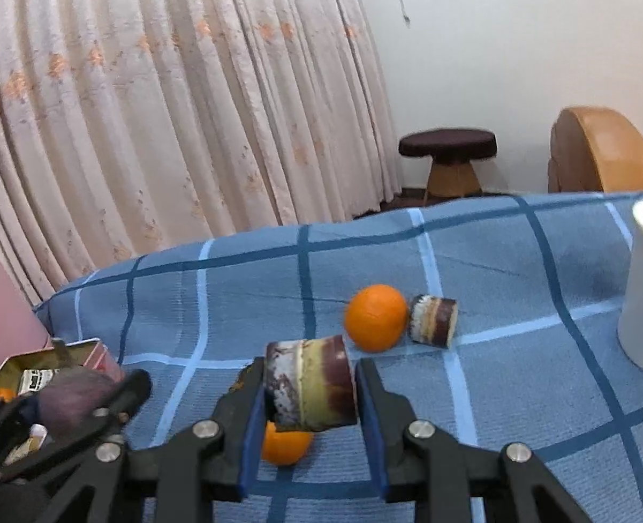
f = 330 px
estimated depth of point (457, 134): 1840 mm
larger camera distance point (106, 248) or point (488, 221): point (106, 248)
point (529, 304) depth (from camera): 224 mm
